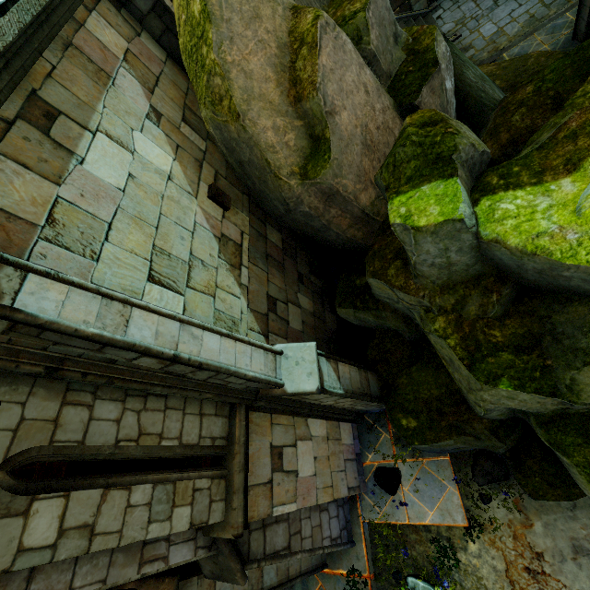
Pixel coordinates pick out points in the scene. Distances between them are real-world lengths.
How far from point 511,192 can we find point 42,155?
5.73 metres

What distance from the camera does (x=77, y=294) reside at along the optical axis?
8.80 feet

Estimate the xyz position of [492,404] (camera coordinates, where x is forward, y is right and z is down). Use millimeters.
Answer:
(4383, 2938, 1623)

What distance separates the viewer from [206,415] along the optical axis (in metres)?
4.23

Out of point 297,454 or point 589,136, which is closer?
point 589,136

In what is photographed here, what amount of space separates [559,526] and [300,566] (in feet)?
16.3

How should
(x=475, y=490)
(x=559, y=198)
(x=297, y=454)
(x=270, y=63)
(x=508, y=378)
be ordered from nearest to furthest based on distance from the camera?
(x=559, y=198), (x=508, y=378), (x=270, y=63), (x=297, y=454), (x=475, y=490)

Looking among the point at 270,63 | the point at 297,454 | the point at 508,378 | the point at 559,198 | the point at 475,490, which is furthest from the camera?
the point at 475,490

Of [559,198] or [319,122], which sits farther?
[319,122]

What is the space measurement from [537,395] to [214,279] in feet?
16.7

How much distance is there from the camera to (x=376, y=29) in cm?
537

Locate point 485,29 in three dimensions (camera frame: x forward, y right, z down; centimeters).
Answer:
(1385, 894, -1249)

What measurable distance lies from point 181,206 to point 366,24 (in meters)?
4.58

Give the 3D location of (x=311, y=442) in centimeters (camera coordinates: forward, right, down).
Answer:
(591, 32, 295)

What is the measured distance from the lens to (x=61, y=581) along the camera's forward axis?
9.38ft

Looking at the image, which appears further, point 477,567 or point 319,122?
point 477,567

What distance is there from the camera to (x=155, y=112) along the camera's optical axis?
5.50 meters

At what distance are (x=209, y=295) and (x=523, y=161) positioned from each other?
4.81 m

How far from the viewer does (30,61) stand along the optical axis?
3.74m

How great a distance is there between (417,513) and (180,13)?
10.5 metres

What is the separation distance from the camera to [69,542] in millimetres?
2654

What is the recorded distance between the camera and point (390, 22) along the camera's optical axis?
5.68m

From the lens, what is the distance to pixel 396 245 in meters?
5.12
